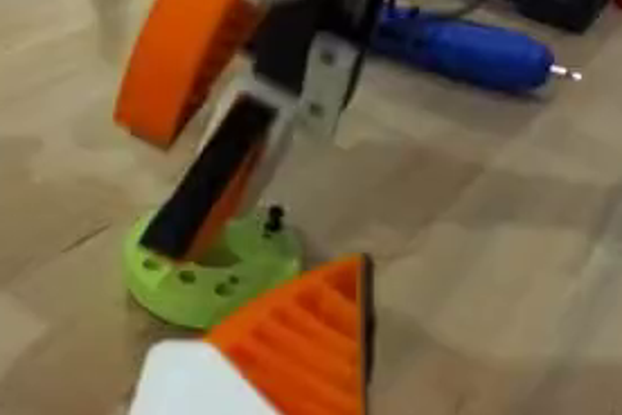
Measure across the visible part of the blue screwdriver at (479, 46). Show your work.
Real size ≈ 4.5 cm
Opposite edges: (471, 82), (484, 25)
Size in pixels = √((484 − 471)² + (82 − 25)²) = 58 px
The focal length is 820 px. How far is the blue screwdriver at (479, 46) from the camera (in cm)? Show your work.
Depth = focal length × real size / size in pixels = 820 × 4.5 / 58 = 63.6 cm
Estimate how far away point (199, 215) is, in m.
0.332
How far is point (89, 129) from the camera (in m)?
0.519
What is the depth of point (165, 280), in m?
0.389
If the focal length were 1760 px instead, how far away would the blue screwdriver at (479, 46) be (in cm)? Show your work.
Depth = focal length × real size / size in pixels = 1760 × 4.5 / 58 = 136.6 cm
